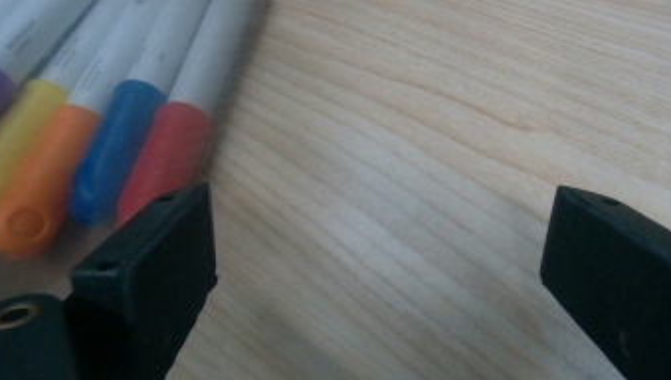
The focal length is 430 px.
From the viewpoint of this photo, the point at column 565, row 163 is 13.1 centimetres away.
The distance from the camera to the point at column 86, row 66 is 14.7 centimetres.
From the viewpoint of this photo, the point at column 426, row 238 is 12.2 centimetres away.
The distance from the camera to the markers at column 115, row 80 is 14.1 centimetres.
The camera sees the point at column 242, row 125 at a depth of 15.2 centimetres.
